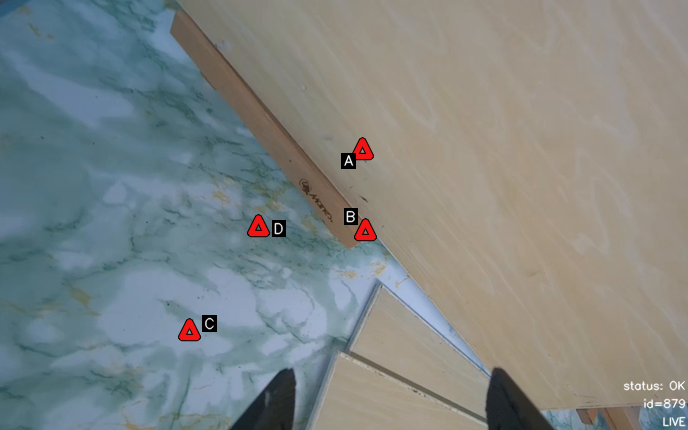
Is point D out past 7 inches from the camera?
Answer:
Yes.
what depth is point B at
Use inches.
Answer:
10.4 inches.
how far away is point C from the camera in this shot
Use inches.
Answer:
8.7 inches.
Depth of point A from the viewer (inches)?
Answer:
9.0 inches.
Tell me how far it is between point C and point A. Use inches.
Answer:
6.5 inches.
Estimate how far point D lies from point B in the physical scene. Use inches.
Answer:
3.5 inches.
